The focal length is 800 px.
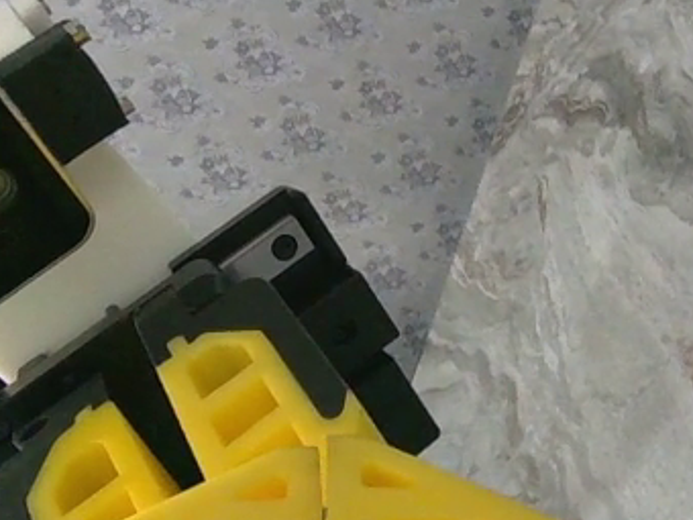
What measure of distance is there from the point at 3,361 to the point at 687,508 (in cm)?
40.1

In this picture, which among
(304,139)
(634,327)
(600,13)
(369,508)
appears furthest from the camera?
(304,139)

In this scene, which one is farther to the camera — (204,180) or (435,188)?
(435,188)

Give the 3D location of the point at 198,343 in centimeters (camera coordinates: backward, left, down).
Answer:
(-14.3, 2.6, 1.5)

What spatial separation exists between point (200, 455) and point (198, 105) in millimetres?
652

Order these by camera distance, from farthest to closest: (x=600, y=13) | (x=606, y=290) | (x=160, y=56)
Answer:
1. (x=160, y=56)
2. (x=600, y=13)
3. (x=606, y=290)

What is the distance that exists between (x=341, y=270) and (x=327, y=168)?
60.1 centimetres

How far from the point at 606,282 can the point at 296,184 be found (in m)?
0.336

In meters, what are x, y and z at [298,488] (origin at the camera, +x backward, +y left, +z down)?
(-0.081, 0.005, 0.022)

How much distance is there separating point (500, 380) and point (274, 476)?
59.2 cm

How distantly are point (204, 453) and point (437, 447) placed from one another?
2.042 ft

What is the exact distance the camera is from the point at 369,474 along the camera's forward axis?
85mm

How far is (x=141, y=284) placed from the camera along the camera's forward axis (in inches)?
6.99

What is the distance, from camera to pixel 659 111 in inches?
21.39

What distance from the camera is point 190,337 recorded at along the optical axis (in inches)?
5.75

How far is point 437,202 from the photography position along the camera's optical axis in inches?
32.93

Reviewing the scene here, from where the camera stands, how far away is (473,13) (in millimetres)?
791

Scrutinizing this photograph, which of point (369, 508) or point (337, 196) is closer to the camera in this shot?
point (369, 508)

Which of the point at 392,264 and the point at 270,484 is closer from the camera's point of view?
the point at 270,484

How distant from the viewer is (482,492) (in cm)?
8.0

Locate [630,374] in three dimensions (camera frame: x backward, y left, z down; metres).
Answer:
(-0.520, -0.180, 0.071)

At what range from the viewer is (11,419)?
157mm

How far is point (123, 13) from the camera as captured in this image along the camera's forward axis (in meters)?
0.700
